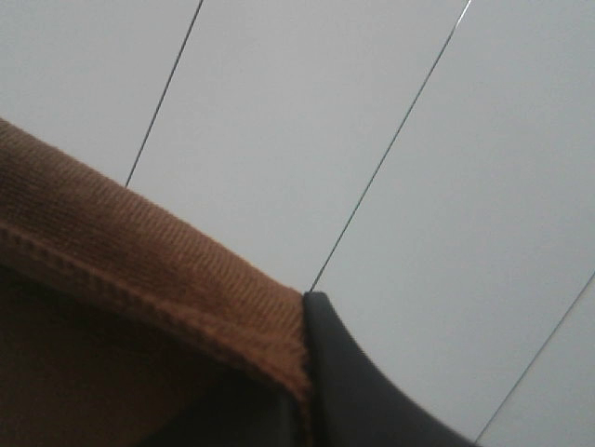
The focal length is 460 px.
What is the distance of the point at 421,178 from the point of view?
0.937m

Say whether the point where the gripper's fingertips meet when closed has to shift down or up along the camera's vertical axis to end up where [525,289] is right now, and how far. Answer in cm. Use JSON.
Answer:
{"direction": "down", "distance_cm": 13.7}

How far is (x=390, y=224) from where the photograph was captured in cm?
96.2

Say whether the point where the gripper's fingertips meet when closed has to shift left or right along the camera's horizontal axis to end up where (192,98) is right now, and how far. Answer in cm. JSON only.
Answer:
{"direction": "left", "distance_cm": 21.2}

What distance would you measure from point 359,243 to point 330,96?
1.009 ft

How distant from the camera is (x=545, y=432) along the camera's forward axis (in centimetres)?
103.0

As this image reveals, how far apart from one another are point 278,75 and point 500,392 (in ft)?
2.719

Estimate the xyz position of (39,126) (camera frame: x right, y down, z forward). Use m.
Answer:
(-0.539, -0.170, 0.981)

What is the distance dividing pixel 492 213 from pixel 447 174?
0.121 m

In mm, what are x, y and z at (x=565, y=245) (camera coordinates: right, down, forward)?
(539, 76, 945)

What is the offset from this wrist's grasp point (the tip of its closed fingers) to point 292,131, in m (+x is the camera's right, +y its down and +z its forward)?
(-0.011, -0.184, 0.819)

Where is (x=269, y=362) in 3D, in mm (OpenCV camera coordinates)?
(-5, 27, 81)

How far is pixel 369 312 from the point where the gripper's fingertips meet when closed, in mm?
924

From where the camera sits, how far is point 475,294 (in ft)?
3.216

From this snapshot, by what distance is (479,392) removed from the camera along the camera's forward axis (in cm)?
103.4

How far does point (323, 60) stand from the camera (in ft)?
2.975

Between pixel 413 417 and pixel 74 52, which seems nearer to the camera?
pixel 413 417

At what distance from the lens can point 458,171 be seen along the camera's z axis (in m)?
0.929

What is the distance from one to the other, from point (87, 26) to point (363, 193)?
2.103 ft

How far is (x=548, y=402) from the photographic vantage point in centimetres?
101.4

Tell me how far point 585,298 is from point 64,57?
3.816 ft

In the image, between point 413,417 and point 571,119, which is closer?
point 413,417

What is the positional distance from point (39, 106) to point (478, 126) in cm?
88.8

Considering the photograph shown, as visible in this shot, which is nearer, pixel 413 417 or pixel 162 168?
pixel 413 417

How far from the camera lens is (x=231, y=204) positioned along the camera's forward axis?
98.4 cm
